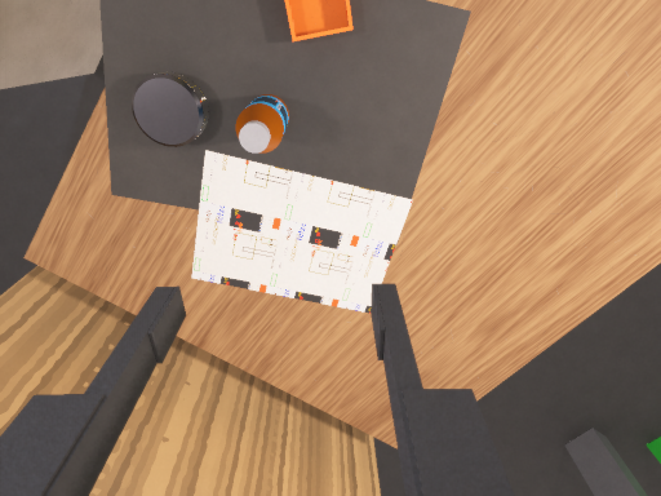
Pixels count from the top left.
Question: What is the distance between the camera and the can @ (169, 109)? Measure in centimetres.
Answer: 47.7 cm

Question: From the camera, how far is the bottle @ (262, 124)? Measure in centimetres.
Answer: 40.3 cm

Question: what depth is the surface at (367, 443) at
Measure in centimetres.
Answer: 95.7 cm

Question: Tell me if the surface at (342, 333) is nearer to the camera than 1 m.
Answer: yes

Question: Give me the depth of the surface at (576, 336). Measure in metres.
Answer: 1.825 m

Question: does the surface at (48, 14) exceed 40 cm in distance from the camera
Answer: yes

